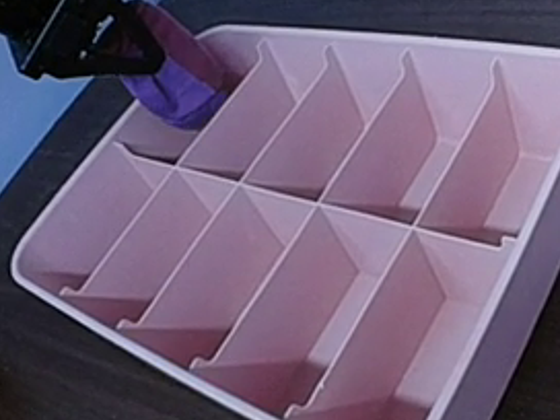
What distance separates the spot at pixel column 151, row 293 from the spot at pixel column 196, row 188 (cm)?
Approximately 7.4 cm
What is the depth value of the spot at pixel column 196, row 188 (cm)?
Approximately 45.0 cm
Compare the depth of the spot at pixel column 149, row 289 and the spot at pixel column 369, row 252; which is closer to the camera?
The spot at pixel column 369, row 252
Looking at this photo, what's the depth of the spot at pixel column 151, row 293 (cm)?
Approximately 44.9 cm
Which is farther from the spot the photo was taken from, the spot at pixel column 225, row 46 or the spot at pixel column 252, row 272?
The spot at pixel column 225, row 46
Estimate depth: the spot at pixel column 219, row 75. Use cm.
Approximately 48.8 cm
